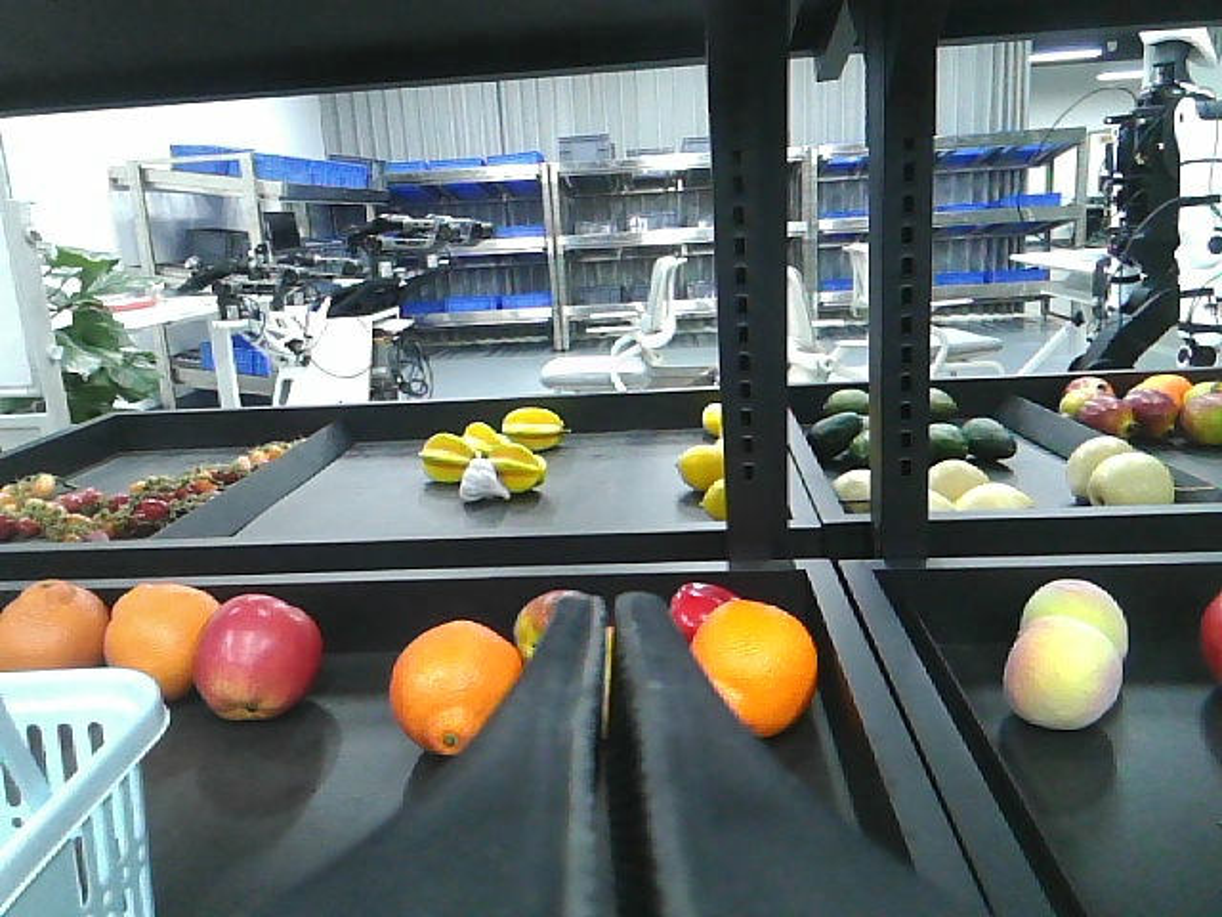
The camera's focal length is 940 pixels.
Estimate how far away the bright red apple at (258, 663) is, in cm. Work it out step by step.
Actual size ≈ 9.3 cm
Opposite edges: (258, 595), (258, 719)
Size in the image = 719 − 595 = 124 px
Depth = focal length × actual size / size in the image = 940 × 9.3 / 124 = 70.5 cm
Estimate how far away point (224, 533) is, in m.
1.175
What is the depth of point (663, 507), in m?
1.197
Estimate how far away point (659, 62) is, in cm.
100.8
